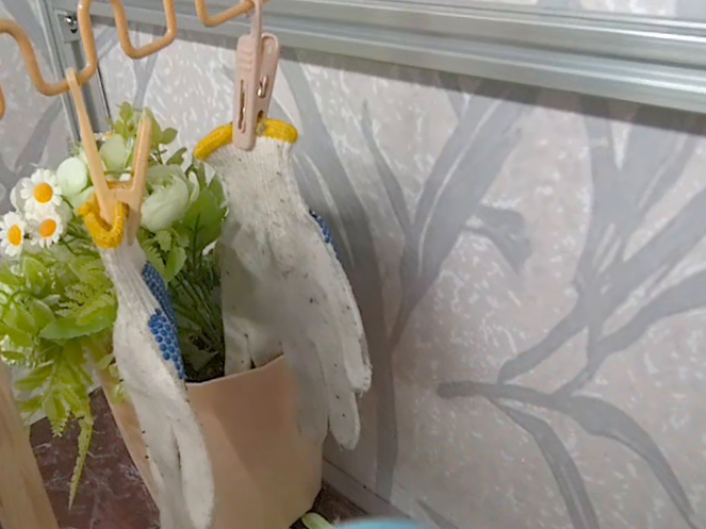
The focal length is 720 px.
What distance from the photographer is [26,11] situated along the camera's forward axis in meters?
0.723

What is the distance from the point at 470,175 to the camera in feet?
1.569

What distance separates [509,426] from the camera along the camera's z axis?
1.723ft

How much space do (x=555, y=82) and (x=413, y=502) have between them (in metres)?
0.392

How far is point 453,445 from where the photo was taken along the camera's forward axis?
0.576 meters

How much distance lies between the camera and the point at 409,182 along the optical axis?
518 millimetres

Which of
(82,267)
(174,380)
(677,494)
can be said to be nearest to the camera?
(174,380)

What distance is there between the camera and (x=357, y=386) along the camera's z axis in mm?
445

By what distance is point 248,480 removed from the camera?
1.799ft

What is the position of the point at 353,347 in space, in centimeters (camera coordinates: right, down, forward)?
(-0.1, 5.0, 44.2)

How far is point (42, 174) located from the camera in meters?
0.396

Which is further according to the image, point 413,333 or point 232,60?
point 232,60

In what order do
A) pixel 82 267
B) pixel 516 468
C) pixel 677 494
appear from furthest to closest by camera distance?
1. pixel 516 468
2. pixel 677 494
3. pixel 82 267

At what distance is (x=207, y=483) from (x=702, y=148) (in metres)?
0.291

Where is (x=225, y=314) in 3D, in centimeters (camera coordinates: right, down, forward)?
(-9.3, 3.6, 51.3)

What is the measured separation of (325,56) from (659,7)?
0.780ft

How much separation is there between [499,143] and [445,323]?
138mm

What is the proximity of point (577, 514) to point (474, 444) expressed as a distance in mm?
91

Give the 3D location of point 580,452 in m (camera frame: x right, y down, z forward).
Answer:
(0.155, 0.122, 0.487)

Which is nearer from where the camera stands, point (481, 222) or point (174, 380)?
point (174, 380)

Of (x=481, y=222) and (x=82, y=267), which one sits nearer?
(x=82, y=267)

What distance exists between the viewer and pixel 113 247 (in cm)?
32.1

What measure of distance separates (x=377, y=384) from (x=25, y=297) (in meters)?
0.297
